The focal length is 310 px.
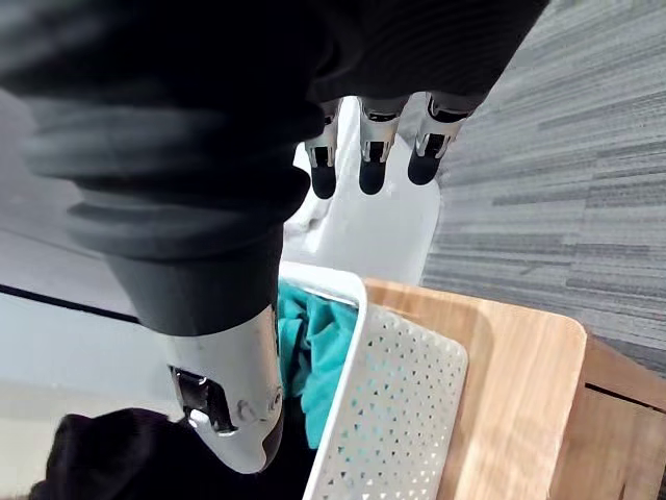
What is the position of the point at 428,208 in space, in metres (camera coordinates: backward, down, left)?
(-1.006, -0.170, -0.330)

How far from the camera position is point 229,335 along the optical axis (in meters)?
0.07

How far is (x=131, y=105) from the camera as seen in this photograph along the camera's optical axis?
0.04m

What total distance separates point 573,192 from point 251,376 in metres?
0.93

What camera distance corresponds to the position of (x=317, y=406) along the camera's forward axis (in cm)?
31.5

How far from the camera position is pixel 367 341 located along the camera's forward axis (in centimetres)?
23.0

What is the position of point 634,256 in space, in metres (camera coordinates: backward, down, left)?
(-0.628, -0.010, -0.624)

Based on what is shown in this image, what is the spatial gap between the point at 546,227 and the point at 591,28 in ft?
1.85

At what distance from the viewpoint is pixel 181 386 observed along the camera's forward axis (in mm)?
73

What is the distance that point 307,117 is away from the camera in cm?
5.7

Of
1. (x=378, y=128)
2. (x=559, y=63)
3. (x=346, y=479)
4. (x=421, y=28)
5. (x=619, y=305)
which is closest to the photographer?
(x=421, y=28)

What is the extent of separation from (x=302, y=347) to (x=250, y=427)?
277mm

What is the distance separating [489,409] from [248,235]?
1.001ft

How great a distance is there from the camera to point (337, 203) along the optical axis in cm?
80.9

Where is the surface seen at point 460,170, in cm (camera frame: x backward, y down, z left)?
(-98.6, -28.8, -42.4)

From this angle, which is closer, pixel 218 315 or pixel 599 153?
pixel 218 315

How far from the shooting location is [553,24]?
89.6 centimetres

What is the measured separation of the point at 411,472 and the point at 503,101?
1056 millimetres

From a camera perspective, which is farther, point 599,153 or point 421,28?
point 599,153

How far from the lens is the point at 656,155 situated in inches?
25.38

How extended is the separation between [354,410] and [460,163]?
0.96m

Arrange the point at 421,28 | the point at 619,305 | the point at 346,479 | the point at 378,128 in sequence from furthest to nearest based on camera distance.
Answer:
the point at 619,305 > the point at 346,479 > the point at 378,128 > the point at 421,28

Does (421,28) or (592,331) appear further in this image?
(592,331)
